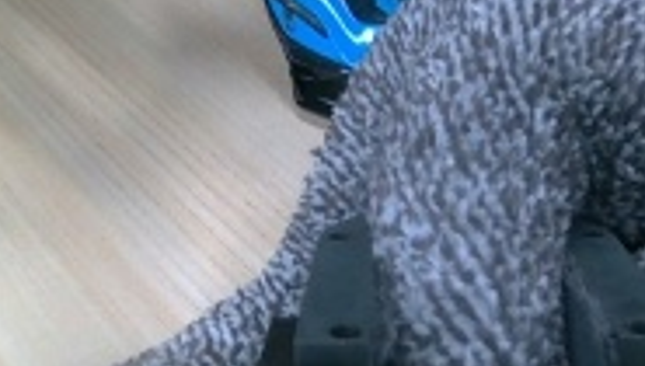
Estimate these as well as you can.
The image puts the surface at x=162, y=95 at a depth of 165 mm.
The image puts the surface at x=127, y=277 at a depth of 147 mm.
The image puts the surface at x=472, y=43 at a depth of 87 mm.
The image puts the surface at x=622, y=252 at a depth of 80 mm.
